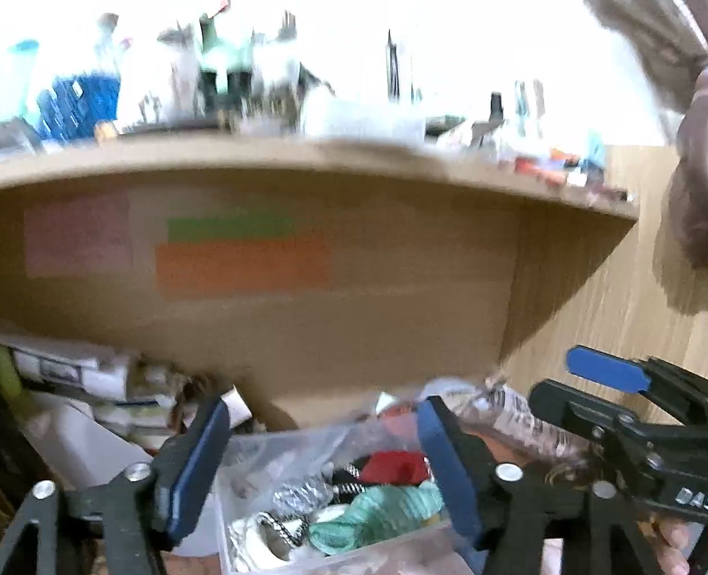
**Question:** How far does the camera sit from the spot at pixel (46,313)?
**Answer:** roughly 30.1 cm

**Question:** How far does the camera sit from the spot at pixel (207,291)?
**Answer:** roughly 38.1 cm

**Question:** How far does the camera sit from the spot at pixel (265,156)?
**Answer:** roughly 16.9 cm

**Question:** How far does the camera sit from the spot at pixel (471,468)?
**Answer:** roughly 7.5 cm

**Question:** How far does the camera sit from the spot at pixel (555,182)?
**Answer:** roughly 24.9 cm

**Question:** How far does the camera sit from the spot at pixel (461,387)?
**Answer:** roughly 56.2 cm

